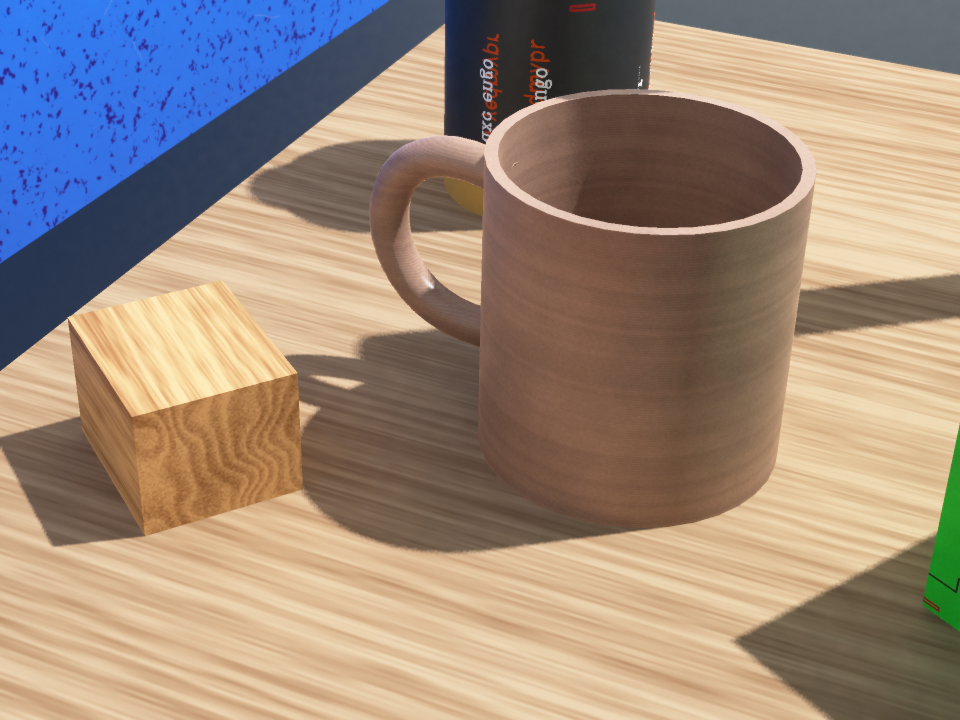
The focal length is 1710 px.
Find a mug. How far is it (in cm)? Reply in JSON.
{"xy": [617, 315], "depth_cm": 36.2}
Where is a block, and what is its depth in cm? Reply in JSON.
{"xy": [187, 405], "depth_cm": 37.3}
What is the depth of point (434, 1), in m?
0.671
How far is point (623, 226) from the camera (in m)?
0.353
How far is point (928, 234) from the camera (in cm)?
51.3
